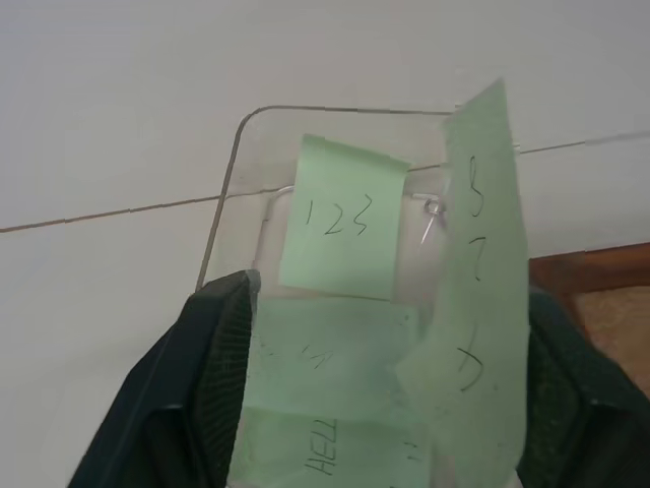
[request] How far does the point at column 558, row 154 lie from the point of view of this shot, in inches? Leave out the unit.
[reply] 8.8
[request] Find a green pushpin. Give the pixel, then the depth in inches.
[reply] Not in the image.
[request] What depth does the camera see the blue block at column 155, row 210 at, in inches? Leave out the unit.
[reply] Not in view.
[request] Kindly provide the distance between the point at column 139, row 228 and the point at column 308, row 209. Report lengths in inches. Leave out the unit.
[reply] 4.1
